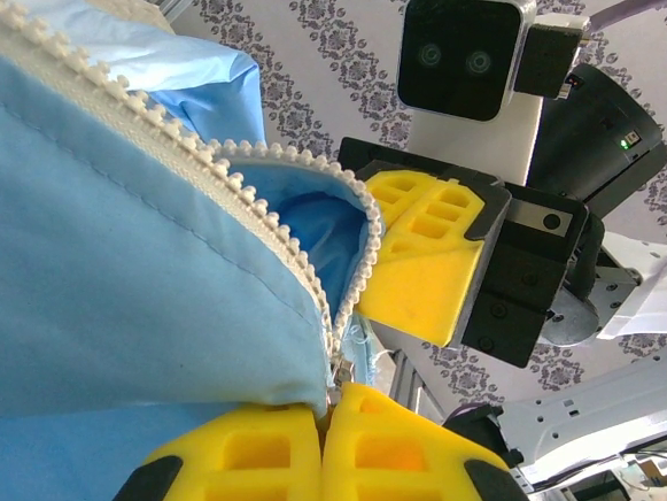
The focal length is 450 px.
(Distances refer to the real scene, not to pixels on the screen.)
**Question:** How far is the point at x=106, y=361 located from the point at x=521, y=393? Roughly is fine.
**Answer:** My estimate is 80 cm.

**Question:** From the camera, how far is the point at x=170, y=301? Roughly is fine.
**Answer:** Somewhere near 8 cm.

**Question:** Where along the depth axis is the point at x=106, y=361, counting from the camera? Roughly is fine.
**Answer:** It's roughly 8 cm from the lens.

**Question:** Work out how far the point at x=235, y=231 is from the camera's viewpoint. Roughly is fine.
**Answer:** Looks like 8 cm.

